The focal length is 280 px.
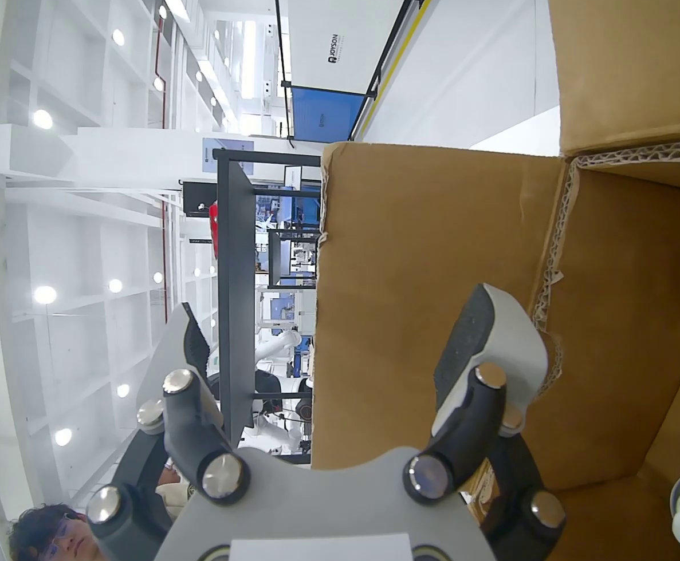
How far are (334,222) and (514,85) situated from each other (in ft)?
4.895

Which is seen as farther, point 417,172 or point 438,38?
point 438,38

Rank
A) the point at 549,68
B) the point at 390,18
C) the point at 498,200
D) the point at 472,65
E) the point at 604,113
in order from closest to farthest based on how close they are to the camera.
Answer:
the point at 604,113, the point at 498,200, the point at 549,68, the point at 472,65, the point at 390,18

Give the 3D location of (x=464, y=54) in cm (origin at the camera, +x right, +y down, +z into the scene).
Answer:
(70.5, -128.2, 149.7)

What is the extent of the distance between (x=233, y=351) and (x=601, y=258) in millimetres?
700

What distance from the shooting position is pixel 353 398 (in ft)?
0.552

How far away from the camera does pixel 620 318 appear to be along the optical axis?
153 millimetres

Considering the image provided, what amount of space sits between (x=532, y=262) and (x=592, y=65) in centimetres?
9.1

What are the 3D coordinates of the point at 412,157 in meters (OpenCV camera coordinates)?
(0.034, -0.058, 0.132)

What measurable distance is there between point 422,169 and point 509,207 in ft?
0.162

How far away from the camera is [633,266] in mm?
146

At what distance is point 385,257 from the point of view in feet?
0.477

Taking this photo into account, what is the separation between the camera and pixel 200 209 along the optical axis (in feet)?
12.027

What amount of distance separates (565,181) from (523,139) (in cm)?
29.3

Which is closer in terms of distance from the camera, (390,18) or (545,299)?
(545,299)

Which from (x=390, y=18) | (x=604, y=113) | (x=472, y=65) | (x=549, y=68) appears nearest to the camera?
(x=604, y=113)

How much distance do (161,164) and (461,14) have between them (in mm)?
3718

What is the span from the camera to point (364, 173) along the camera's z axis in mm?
134

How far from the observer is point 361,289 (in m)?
0.150

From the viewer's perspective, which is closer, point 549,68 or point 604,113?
point 604,113

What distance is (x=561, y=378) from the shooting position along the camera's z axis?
0.161 metres

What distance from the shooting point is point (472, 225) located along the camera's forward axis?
141mm

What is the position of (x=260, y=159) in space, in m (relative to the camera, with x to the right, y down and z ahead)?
(-0.179, -0.259, 0.603)
